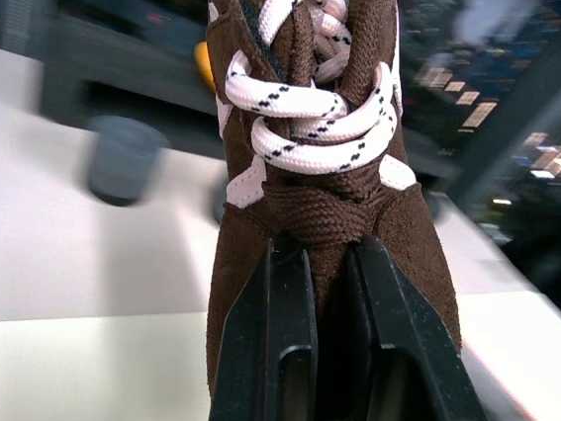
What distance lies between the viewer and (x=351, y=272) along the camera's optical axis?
7.7cm

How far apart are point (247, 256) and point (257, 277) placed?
1.6 centimetres

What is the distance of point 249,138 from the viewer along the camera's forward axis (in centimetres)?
8.7

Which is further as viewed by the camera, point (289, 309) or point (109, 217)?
point (109, 217)

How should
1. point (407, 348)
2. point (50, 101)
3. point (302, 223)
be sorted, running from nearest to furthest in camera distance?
point (407, 348)
point (302, 223)
point (50, 101)

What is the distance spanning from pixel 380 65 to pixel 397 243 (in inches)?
1.61

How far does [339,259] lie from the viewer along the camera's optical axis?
0.083 m

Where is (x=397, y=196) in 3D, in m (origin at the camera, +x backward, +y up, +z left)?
(-0.093, 0.003, -0.028)

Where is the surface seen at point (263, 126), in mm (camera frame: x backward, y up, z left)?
(-80, 17, 3)

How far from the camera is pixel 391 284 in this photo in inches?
2.80

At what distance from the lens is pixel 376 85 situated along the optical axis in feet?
0.266

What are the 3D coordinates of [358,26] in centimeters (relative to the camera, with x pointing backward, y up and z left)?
(-8.3, 3.9, -1.7)

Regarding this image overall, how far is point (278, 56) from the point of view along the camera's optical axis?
0.263 ft

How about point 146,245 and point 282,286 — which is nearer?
point 282,286

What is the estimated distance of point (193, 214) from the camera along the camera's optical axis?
1.330 ft

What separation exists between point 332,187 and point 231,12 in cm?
4.3

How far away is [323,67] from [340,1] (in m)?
0.015

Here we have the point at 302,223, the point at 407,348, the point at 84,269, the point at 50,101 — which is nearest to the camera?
the point at 407,348

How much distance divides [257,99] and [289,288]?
0.036m

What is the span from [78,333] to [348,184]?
23.3cm

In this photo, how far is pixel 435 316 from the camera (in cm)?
6.5

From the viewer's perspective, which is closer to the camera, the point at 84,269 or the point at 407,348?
the point at 407,348

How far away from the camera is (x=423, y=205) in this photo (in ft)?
0.326
